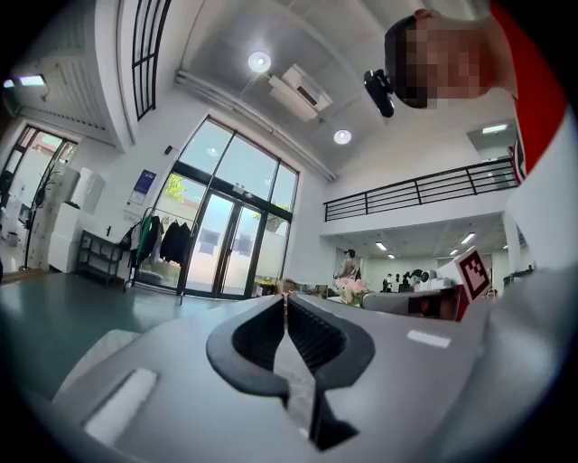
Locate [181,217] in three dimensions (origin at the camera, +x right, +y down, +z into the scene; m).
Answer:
(-2.067, -0.231, 2.301)

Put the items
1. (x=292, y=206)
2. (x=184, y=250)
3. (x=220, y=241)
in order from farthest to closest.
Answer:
(x=292, y=206) → (x=220, y=241) → (x=184, y=250)

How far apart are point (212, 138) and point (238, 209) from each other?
6.707ft

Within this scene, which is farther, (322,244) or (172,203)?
(322,244)

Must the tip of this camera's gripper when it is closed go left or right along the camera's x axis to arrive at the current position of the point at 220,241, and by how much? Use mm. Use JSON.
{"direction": "left", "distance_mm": 1522}

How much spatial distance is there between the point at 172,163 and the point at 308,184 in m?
3.98

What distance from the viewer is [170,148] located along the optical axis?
2.02m

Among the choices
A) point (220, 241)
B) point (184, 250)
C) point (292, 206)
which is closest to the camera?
point (184, 250)

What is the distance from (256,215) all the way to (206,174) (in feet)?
5.31

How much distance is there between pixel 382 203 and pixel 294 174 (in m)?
3.07

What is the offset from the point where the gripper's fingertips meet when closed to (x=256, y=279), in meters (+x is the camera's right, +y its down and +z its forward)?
(-0.788, 1.274, 3.288)

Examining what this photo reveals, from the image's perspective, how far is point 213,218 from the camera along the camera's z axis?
9.469 feet

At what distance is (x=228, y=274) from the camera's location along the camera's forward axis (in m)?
2.96

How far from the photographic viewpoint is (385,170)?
3.54m

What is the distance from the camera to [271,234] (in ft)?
12.62

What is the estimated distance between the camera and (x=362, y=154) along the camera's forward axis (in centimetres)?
427.5

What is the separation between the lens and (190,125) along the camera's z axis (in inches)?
90.30

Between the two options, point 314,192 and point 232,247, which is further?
point 314,192

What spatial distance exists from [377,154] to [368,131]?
0.98m

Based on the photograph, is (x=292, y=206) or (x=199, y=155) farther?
(x=292, y=206)

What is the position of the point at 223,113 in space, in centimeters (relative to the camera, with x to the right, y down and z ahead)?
(-168.7, -309.3, 279.3)

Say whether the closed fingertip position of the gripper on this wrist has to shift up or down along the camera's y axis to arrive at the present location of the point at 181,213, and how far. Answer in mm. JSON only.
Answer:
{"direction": "up", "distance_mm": 370}

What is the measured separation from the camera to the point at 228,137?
3.22 meters

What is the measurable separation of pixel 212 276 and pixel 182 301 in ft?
2.81

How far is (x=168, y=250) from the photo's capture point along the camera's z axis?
1.89m

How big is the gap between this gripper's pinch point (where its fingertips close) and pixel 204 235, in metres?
3.17

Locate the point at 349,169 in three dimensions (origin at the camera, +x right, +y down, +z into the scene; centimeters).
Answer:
(235.7, -222.9, 458.6)
